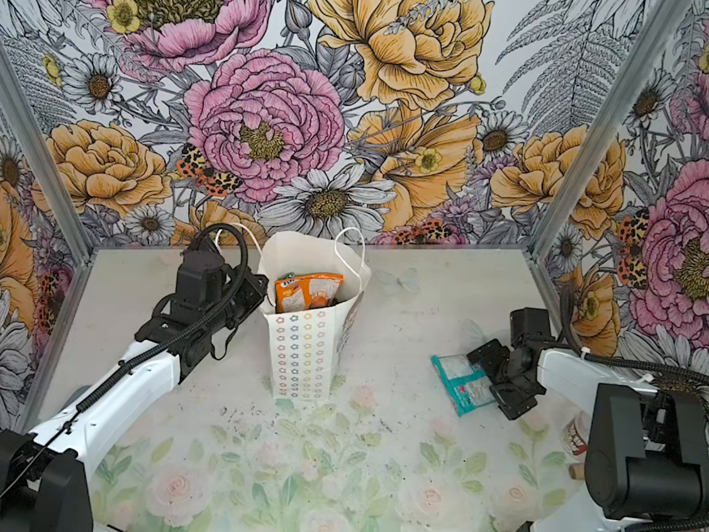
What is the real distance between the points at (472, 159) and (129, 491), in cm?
98.6
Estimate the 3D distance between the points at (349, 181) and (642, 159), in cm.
57.5
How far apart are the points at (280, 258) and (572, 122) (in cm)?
68.7
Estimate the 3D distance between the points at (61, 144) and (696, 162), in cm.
121.0
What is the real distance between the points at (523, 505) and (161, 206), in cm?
99.5
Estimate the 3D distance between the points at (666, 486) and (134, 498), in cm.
76.8
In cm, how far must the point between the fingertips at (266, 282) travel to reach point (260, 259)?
4.4
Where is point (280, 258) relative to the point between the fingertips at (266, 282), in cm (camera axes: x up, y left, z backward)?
5.1, -2.3, -10.1
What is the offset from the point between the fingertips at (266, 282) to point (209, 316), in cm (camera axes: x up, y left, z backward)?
-4.7, 5.9, 24.2
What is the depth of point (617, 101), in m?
0.951
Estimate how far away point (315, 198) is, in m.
1.155
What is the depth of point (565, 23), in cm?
86.4
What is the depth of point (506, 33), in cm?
87.7
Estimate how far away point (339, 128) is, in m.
1.022
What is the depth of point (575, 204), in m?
1.130
